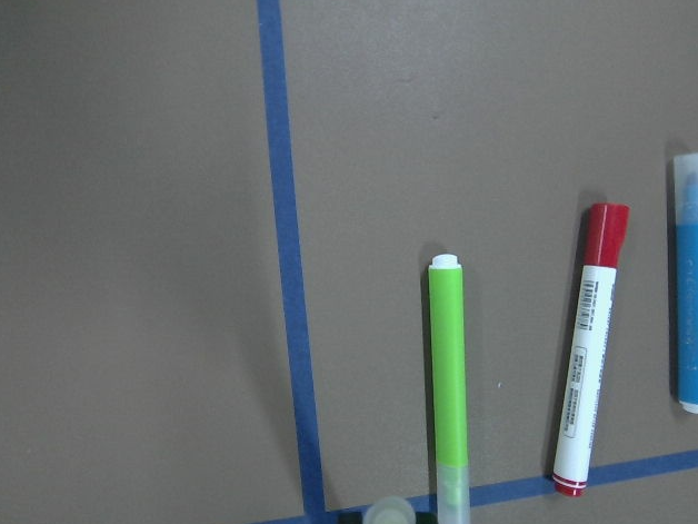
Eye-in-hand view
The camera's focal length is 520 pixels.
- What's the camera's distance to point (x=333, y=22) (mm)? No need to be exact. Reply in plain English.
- Maybe 235 millimetres.
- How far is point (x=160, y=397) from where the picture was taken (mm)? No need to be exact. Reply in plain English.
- Approximately 227 millimetres.
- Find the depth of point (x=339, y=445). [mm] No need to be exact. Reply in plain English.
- It's 242 millimetres away.
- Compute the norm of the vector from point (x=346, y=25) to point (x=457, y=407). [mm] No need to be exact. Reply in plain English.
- Estimated: 183 millimetres.
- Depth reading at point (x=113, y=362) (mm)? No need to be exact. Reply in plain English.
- Around 223 millimetres.
